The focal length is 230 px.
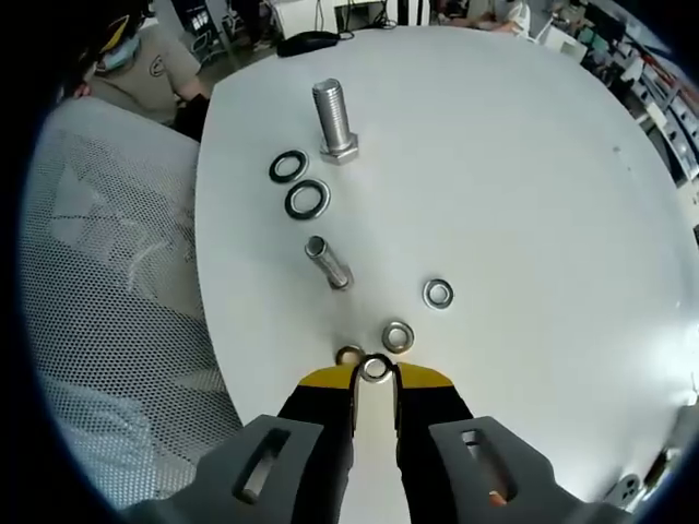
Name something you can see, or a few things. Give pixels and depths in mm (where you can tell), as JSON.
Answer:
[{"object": "mesh chair", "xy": [109, 328]}, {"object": "smaller bolt", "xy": [327, 262], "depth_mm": 101}, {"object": "big threaded stud", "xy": [332, 118], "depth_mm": 133}, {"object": "small washer", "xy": [376, 368], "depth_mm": 124}, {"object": "white table", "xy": [524, 164], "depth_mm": 166}]

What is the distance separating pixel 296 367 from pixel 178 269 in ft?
0.519

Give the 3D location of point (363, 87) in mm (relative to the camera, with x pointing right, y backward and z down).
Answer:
(-4, -207, -197)

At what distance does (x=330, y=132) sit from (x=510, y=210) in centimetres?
15.0

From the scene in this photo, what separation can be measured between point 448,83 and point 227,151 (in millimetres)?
268

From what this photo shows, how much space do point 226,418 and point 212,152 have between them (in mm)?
278

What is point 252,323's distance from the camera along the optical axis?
0.142m

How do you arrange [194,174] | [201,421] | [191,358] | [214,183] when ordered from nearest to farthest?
[201,421] < [191,358] < [214,183] < [194,174]

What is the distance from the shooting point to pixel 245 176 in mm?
180

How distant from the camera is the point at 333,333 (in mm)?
138

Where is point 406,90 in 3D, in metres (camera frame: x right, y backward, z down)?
(0.044, -0.202, -0.192)

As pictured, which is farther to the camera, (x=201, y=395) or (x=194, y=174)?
(x=194, y=174)

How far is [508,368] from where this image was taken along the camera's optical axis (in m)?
0.123

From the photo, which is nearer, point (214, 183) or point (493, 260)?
point (493, 260)

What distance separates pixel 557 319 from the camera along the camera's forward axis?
0.128 m

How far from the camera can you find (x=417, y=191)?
0.162 meters

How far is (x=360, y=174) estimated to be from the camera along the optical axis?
16.9cm

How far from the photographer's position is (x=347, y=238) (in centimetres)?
15.5
